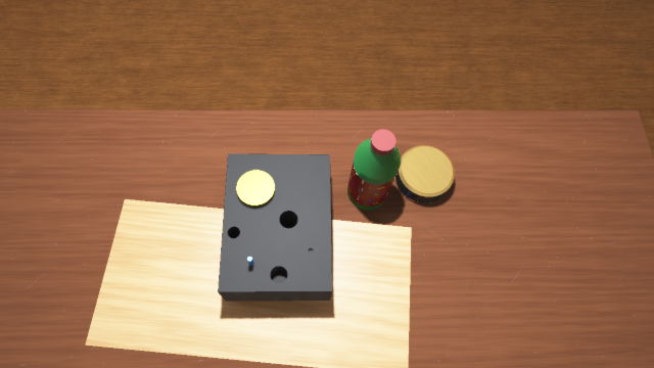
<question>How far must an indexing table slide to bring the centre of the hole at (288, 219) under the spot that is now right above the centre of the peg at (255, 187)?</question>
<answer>6 centimeters</answer>
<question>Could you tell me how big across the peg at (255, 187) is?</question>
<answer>5 centimeters</answer>
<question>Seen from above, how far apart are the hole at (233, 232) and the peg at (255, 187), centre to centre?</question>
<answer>7 centimeters</answer>
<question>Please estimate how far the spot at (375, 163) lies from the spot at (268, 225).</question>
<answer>17 centimeters</answer>
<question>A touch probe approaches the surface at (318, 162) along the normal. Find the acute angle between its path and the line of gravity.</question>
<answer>0°</answer>
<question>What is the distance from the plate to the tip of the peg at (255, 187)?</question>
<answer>1 centimeter</answer>
